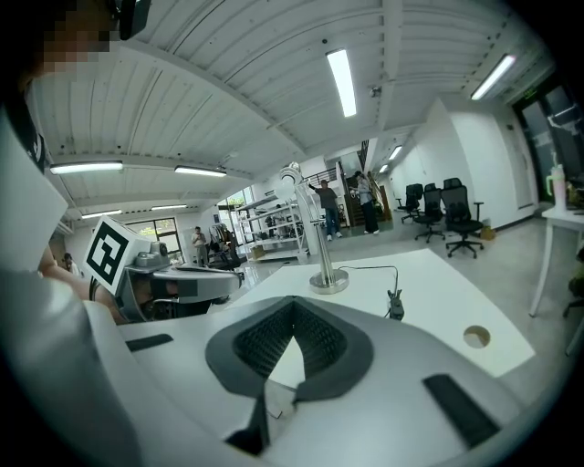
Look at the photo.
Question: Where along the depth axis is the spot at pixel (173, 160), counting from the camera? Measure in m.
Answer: 2.14 m.

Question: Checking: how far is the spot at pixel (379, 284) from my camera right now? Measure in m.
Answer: 0.39 m.

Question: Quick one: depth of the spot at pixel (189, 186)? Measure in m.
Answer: 3.56 m.

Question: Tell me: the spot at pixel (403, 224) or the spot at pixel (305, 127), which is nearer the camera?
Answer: The spot at pixel (305, 127).

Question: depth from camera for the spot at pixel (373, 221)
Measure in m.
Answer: 3.13 m.

